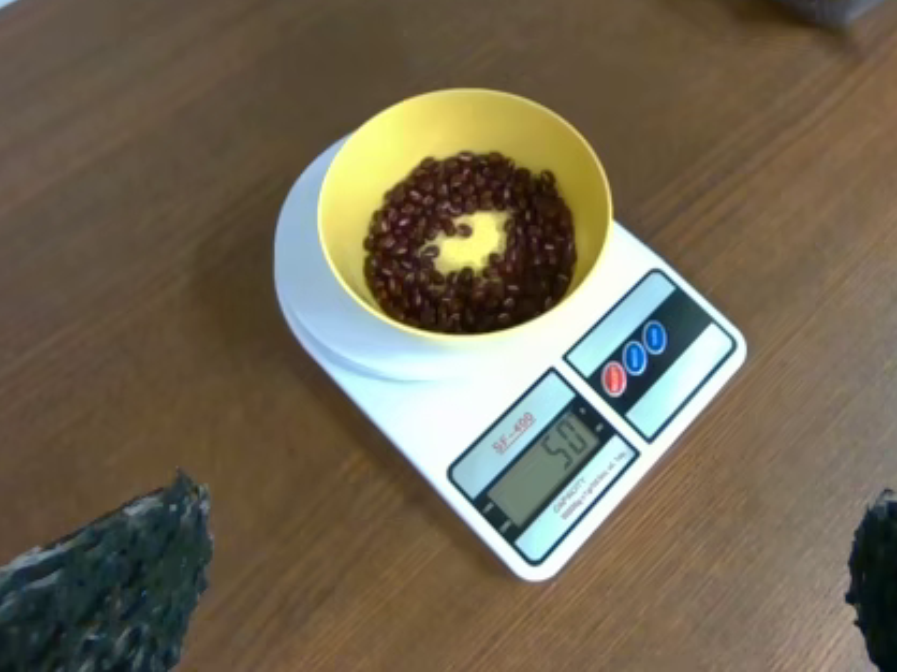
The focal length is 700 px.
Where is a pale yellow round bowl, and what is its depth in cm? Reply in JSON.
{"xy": [443, 123], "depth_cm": 32.3}
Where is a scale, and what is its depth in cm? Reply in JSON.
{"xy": [533, 426], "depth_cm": 31.0}
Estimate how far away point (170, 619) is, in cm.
8.6
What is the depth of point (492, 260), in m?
0.32
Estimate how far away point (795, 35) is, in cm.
44.7
